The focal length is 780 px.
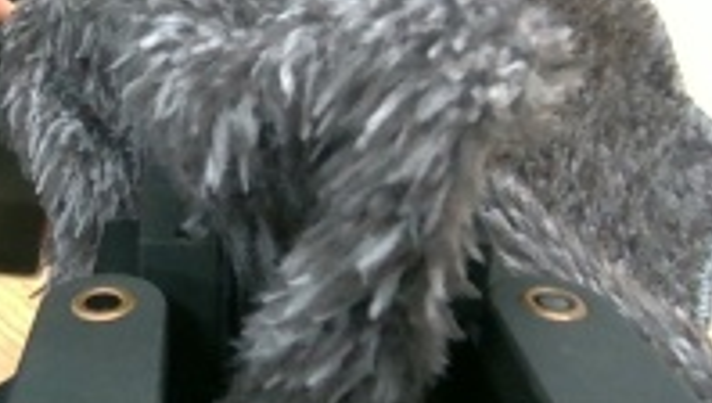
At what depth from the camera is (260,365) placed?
72mm

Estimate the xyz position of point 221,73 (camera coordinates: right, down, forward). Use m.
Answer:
(-0.013, -0.012, 0.075)

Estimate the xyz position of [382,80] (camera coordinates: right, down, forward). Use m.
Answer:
(0.002, -0.011, 0.073)

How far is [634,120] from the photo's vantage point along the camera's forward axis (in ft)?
0.58

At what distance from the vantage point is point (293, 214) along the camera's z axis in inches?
2.96

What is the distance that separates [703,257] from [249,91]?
0.14 m

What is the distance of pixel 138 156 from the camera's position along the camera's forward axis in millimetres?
81

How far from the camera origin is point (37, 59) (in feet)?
0.28

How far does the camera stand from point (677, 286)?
17.7 centimetres

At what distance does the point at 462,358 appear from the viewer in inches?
3.12

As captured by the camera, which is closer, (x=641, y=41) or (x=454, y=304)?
(x=454, y=304)

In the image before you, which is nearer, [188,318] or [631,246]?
[188,318]

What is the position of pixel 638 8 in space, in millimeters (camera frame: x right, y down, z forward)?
(58, -41, 173)

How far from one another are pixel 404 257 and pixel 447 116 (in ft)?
0.04

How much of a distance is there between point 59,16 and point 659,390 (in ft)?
0.23

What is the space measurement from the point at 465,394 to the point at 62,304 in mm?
39

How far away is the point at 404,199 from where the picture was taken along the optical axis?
0.230 feet

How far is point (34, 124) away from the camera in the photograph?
87mm

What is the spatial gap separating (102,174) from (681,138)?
0.474 feet

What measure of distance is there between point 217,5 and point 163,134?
0.01 metres
